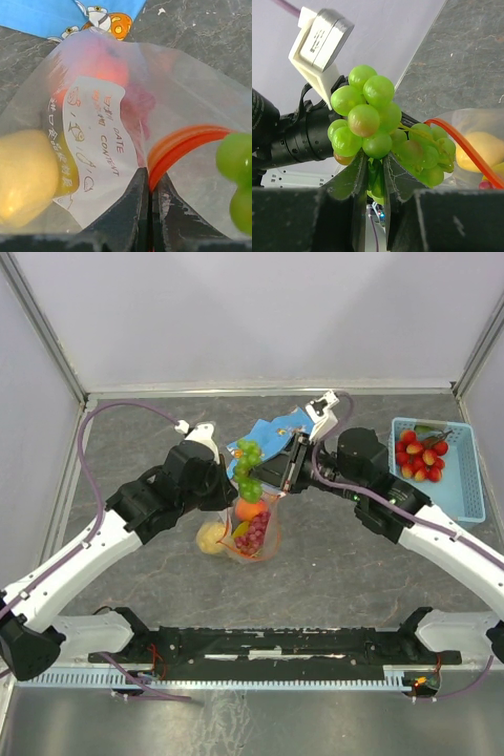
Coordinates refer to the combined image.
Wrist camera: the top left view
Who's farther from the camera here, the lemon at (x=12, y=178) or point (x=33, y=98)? Point (x=33, y=98) sits farther back.
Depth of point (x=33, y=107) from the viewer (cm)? Depth: 35.0 cm.
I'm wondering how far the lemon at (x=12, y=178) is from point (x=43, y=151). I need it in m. Around 0.036 m.
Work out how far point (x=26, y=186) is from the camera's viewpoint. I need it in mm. I'd estimate 286 mm.
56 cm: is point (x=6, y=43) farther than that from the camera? no
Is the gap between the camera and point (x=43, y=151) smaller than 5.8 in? no
